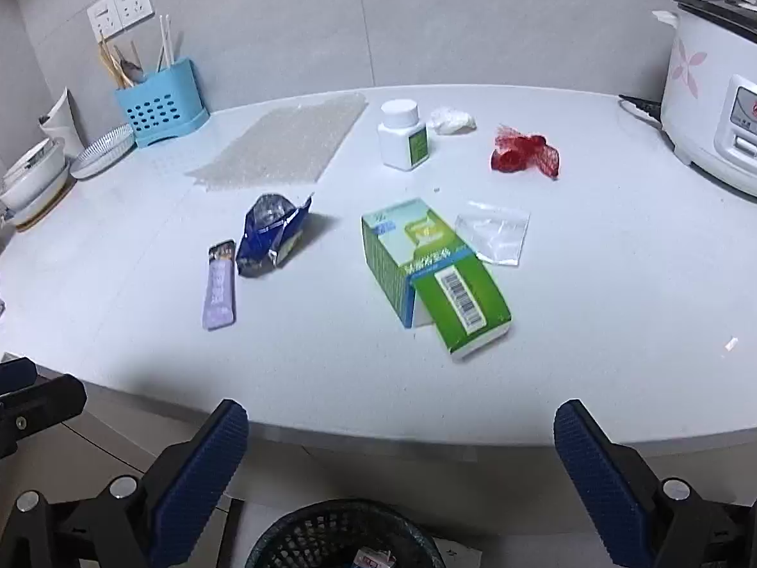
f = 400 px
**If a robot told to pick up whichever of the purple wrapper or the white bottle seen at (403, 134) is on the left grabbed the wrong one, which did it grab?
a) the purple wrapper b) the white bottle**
b

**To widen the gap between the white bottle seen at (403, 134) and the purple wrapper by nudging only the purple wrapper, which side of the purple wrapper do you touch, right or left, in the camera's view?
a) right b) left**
a

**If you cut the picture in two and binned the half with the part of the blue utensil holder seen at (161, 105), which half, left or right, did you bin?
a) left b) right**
a

